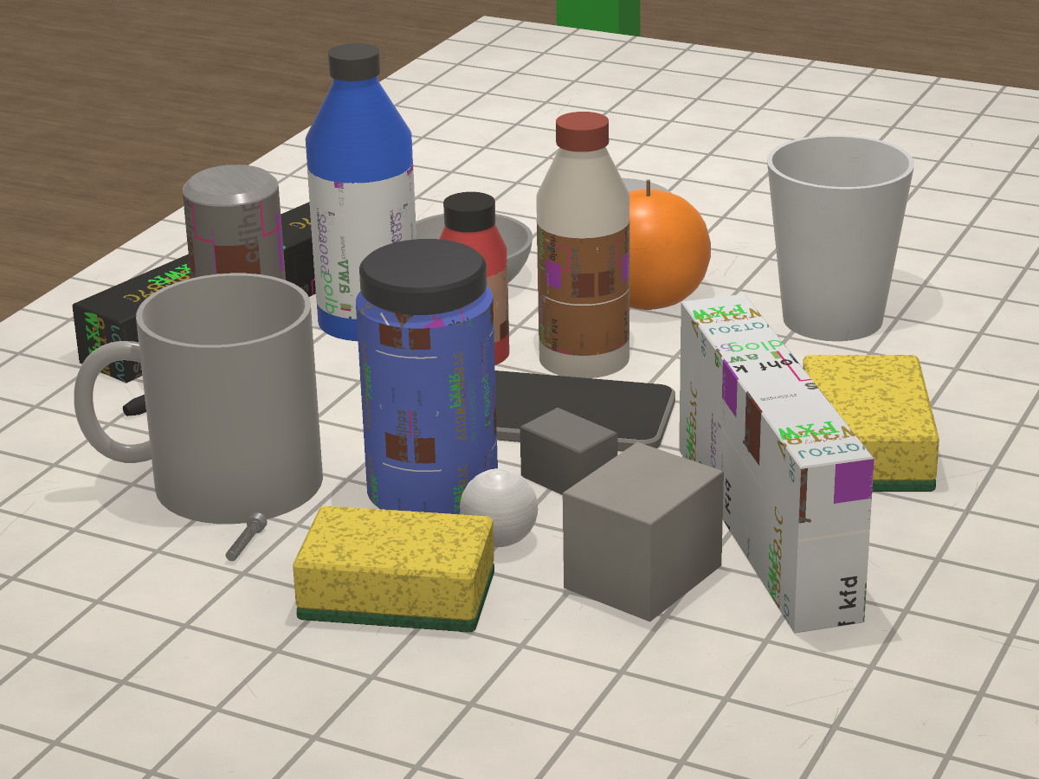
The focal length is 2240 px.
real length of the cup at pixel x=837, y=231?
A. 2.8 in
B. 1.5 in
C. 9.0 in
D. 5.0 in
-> D.
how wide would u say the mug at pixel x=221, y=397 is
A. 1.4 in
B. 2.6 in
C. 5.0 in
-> C.
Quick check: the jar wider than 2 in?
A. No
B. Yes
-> B.
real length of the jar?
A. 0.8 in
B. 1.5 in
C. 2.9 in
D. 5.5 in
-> D.
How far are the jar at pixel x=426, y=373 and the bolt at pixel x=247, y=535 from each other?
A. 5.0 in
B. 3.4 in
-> A.
